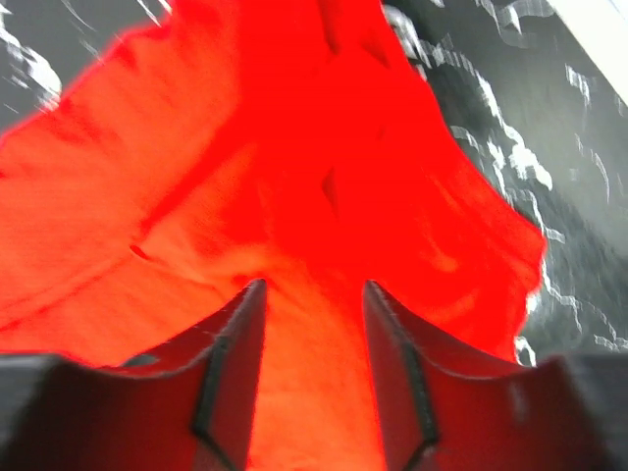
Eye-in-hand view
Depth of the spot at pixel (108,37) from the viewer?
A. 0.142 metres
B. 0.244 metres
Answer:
B
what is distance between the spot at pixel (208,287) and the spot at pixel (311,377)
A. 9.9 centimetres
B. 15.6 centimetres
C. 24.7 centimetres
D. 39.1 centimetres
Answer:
A
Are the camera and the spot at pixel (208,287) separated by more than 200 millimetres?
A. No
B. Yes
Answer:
B
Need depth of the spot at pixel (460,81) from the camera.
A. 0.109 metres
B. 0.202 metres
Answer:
B
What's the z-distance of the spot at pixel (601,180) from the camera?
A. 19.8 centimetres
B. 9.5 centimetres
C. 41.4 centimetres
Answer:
A
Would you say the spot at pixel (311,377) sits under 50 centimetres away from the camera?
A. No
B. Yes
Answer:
B
